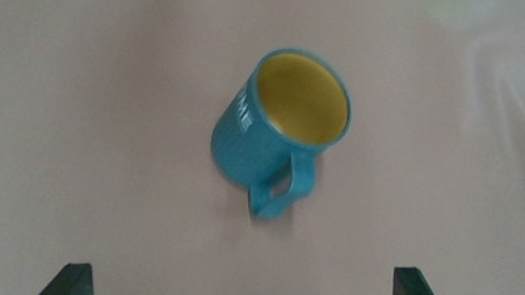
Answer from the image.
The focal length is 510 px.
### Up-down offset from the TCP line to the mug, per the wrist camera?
17 mm up.

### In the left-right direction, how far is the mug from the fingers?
20 mm to the right.

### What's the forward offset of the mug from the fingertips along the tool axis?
240 mm.

